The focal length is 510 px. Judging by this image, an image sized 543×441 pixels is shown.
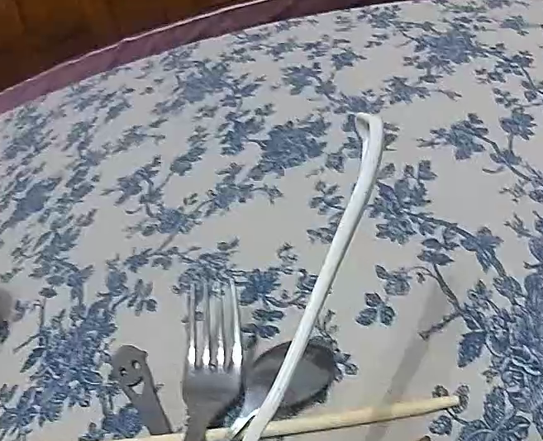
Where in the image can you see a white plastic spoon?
(335, 257)

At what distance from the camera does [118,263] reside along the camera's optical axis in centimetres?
30.1

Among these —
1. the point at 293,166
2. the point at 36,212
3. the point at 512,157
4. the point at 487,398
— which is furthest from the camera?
the point at 36,212

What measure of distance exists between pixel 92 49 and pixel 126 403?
48.67 inches

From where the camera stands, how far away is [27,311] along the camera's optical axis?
296 mm

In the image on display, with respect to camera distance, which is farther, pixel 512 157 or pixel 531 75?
pixel 531 75

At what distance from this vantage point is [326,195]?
0.293m

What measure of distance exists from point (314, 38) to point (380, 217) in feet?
0.965

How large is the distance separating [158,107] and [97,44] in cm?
95.4

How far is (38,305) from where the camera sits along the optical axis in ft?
0.975

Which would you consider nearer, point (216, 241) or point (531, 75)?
point (216, 241)

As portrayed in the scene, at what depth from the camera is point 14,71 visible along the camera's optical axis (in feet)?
4.437

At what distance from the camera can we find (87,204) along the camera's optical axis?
37.2cm

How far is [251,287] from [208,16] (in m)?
1.009

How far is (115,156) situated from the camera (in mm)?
420

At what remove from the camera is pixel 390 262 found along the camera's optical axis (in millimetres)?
240

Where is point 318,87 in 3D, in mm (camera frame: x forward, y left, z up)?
(403, -38, 109)

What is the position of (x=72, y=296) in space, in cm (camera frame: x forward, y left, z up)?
(29.2, 12.1, -4.3)
